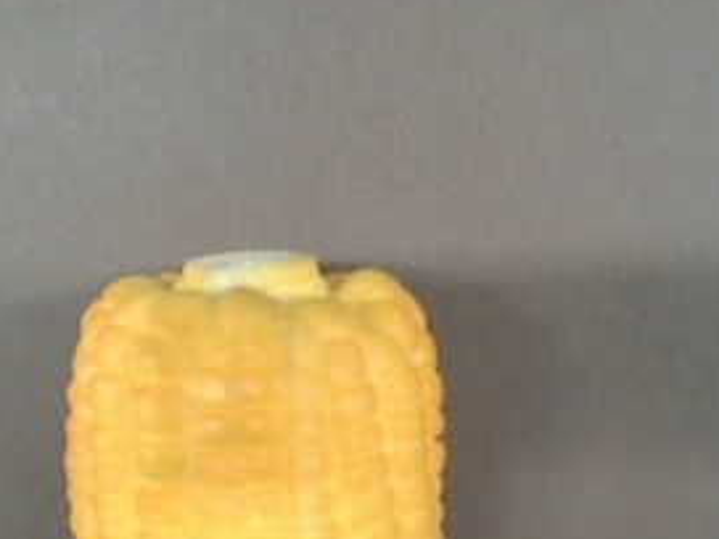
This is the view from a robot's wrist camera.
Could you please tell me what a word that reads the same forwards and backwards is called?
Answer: Such a word is called a palindrome.
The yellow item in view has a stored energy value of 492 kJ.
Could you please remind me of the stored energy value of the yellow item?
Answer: 492 kJ
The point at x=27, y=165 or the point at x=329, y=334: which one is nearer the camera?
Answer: point at x=329, y=334
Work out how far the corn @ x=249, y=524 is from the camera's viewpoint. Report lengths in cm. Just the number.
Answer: 11.8
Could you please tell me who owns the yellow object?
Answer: I'm sorry, but I can't tell who owns it from the photo.
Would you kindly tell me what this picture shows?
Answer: The picture shows part of a yellow ear of corn, with its pale cut end facing up, against a plain grey background.
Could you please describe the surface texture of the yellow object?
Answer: It is bumpy, with rounded kernels arranged in rows.
